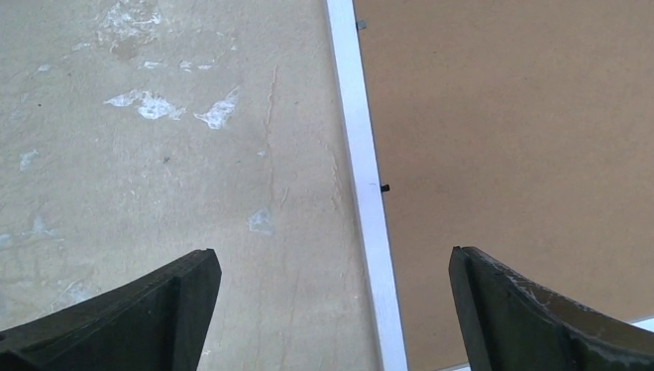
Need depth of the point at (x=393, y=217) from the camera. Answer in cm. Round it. 27
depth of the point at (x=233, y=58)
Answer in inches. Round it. 10
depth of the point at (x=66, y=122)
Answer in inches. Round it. 10
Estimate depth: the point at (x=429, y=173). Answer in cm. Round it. 27
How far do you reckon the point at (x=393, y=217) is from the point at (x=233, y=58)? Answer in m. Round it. 0.14
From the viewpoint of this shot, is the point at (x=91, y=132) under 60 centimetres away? Yes
